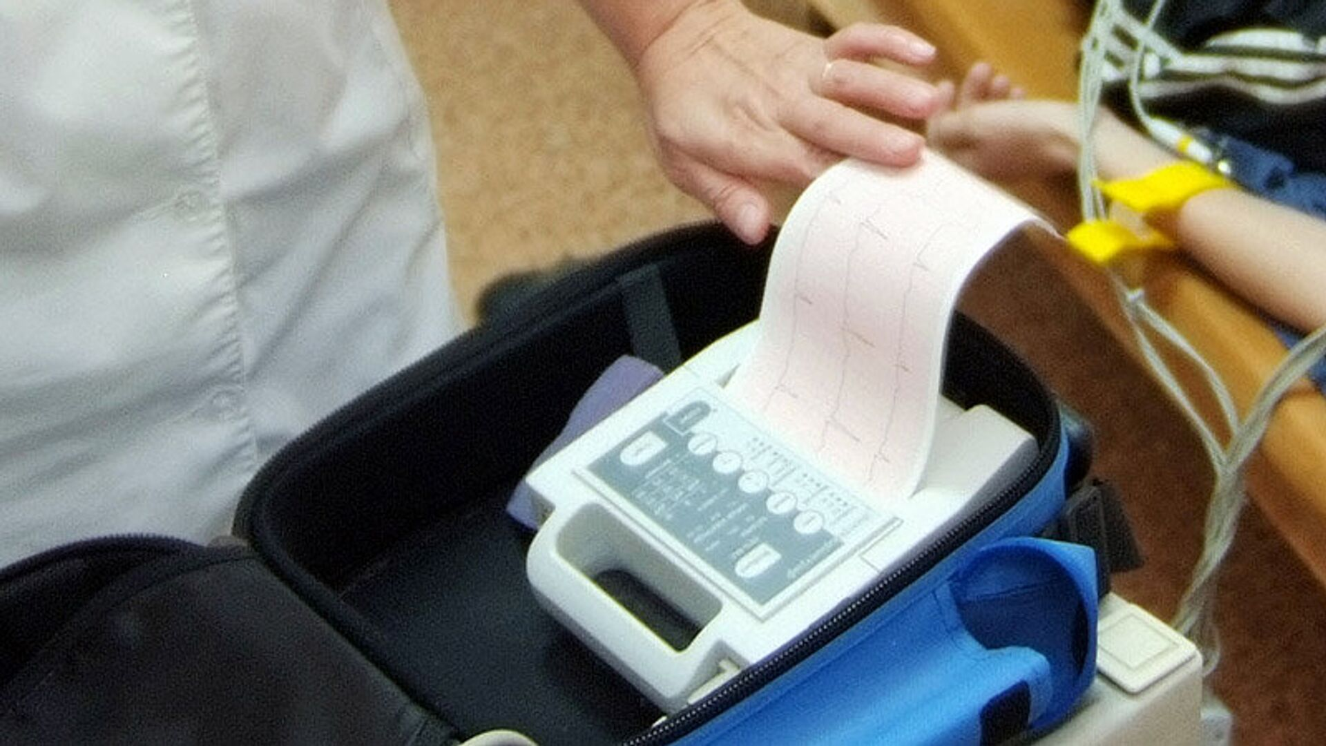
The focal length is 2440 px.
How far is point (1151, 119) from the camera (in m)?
1.667
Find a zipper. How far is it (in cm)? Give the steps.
Position in the image: (853, 608)
Opposite edges: (622, 744), (1060, 445)
Span in pixels = √((1060 − 622)² + (744 − 445)²) = 530 px
True span ≈ 21.4 cm
Distance = focal length × true span ÷ span in pixels = 2440 × 21.4 ÷ 530 = 98.5 cm
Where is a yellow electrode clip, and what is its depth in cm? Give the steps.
Position in the image: (1139, 208)
Opposite edges: (1078, 250), (1206, 169)
Span in pixels = √((1206 − 1078)² + (250 − 169)²) = 151 px
True span ≈ 9.7 cm
Distance = focal length × true span ÷ span in pixels = 2440 × 9.7 ÷ 151 = 156.7 cm
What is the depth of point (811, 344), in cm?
111.5
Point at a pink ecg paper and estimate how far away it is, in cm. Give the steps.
Position in the image: (869, 313)
Opposite edges: (821, 459), (927, 152)
Span in pixels = √((927 − 821)² + (459 − 152)²) = 325 px
True span ≈ 14.6 cm
Distance = focal length × true span ÷ span in pixels = 2440 × 14.6 ÷ 325 = 109.6 cm
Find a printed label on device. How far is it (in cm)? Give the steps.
Position in the image: (735, 501)
Opposite edges: (621, 442), (844, 554)
Span in pixels = √((844 − 621)² + (554 − 442)²) = 250 px
True span ≈ 11.0 cm
Distance = focal length × true span ÷ span in pixels = 2440 × 11.0 ÷ 250 = 107.4 cm
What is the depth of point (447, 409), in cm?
115.3
